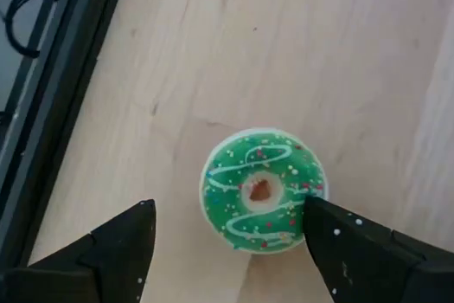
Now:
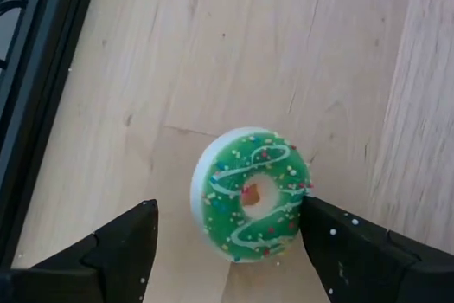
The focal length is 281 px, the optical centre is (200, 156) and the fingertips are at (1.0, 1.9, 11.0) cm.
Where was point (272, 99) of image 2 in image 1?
[301, 96]
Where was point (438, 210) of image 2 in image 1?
out of view
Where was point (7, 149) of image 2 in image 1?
[36, 132]
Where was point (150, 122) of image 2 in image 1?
[176, 113]
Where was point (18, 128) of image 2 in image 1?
[48, 113]
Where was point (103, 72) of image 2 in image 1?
[131, 61]
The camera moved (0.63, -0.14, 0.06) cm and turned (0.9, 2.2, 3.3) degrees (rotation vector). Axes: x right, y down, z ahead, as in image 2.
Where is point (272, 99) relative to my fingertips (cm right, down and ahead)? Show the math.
Match in image 1: (301, 96)
Lens distortion: small
With the camera's turn undone = (301, 96) rotated by (-0.9, -2.2, -3.3) degrees = (285, 96)
Shift in x = 285 − 272 = 13 px
Pixels from centre = 285 − 200 = 85 px
Depth = (focal length × move right − pixels from centre × move ahead) / shift = (281 × 0.63 − 85 × 0.06) / 13 = (177.03 − 5.1) / 13 = 171.93 / 13 = 13.2 cm
Right of the camera = (x − centre x) × depth / focal length = (272 − 200) × 13.2 / 281 = 3.4 cm
Down from the camera = (y − centre y) × depth / focal length = (99 − 156) × 13.2 / 281 = -2.7 cm
Offset = (right, down, depth) − fingertips = (3.4, -2.7, 13.2) − (1.0, 1.9, 11.0) = (2.4, -4.6, 2.2) cm
Between the fingers? no
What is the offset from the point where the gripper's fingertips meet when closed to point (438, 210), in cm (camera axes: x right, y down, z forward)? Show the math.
Match in image 1: out of view, so can't triangulate
Estimated depth ≈ 10.0 cm
Right of the camera ≈ 8.6 cm
Down from the camera ≈ 2.0 cm
Offset = (right, down, depth) − fingertips = (8.6, 2.0, 10.0) − (1.0, 1.9, 11.0) = (7.6, 0.1, -1.0) cm
Between the fingers? no
